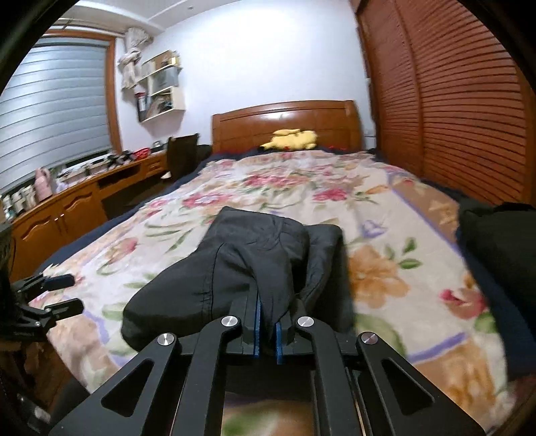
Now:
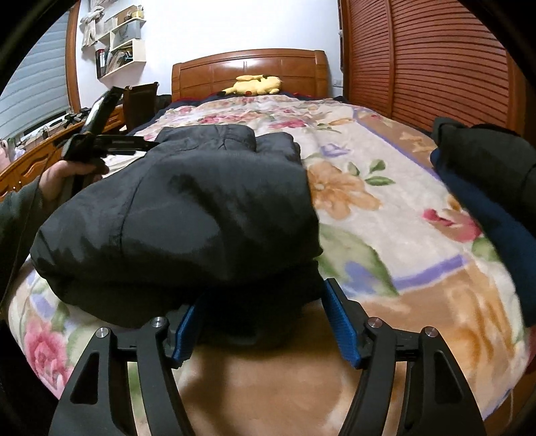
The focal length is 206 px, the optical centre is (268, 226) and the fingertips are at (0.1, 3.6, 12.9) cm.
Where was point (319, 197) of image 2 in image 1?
[361, 287]
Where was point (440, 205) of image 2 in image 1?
[456, 284]
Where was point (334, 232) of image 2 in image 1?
[371, 322]
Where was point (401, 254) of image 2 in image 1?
[418, 336]
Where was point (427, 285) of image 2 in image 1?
[432, 359]
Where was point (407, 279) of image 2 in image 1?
[418, 354]
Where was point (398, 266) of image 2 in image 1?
[414, 346]
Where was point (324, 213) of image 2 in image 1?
[364, 304]
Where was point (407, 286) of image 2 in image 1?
[418, 360]
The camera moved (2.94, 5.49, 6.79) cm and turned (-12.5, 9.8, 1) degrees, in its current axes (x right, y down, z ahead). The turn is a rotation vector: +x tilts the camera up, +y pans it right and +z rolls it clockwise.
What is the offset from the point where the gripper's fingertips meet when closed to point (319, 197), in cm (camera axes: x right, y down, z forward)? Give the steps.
In image 1: (361, 287)
Lens distortion: too large to triangulate
Estimated depth: about 20.2 cm
Right of the camera = (x - centre x) * depth / focal length = (319 - 268) * 20.2 / 206 = 5.0 cm
Down from the camera = (y - centre y) * depth / focal length = (197 - 226) * 20.2 / 206 = -2.8 cm
Offset = (right, down, depth) - fingertips = (5.0, -2.8, 20.2) - (0.1, 3.6, 12.9) = (4.9, -6.4, 7.3) cm
Is that point where the fingertips would close? no
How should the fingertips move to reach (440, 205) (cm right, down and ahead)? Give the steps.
In image 1: (456, 284)
Lens distortion: too large to triangulate
Estimated depth: about 17.8 cm
Right of the camera: about 20.0 cm
Down from the camera: about -2.5 cm
Offset = (right, down, depth) - fingertips = (20.0, -2.5, 17.8) - (0.1, 3.6, 12.9) = (19.9, -6.1, 4.9) cm
Is that point where the fingertips would close? no
